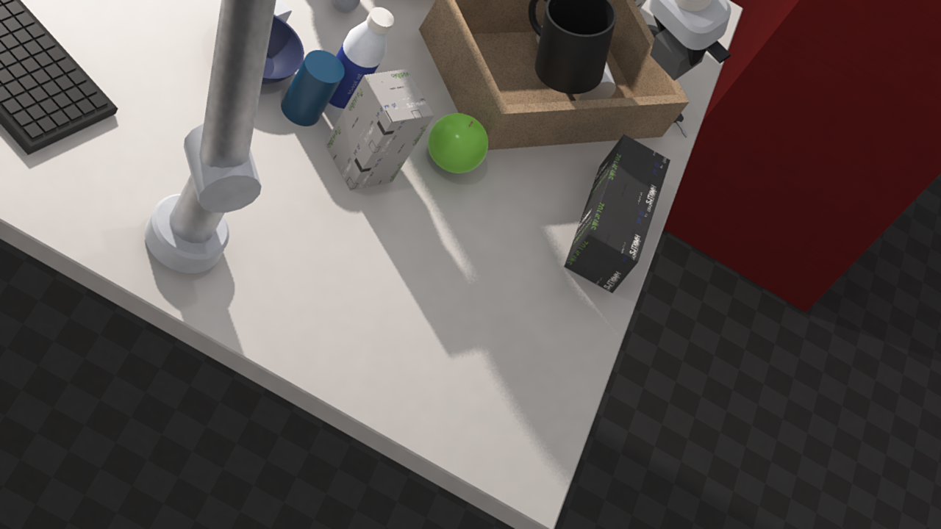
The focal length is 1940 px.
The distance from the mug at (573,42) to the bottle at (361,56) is 1 ft.
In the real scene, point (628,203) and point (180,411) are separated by 4 ft, point to point.
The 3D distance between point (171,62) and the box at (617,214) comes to 2 ft.
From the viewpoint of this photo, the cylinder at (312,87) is 8 ft away.
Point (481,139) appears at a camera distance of 8 ft.
